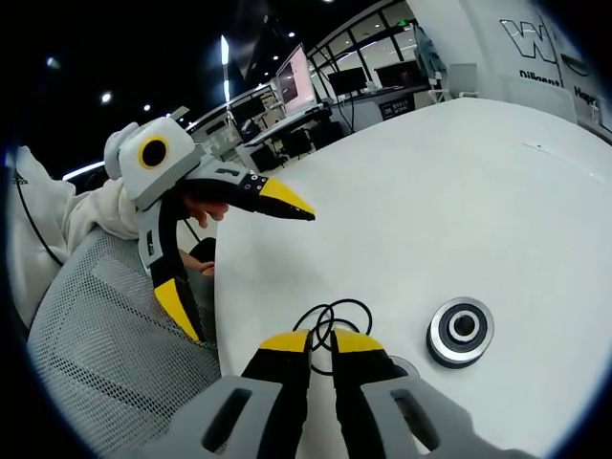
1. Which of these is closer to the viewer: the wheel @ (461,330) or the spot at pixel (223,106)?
wheel @ (461,330)
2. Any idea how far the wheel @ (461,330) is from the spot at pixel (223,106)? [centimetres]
574.3
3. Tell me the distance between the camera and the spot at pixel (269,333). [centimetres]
15.7
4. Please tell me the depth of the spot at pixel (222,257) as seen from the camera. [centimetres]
29.3
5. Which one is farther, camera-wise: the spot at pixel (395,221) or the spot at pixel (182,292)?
spot at pixel (395,221)
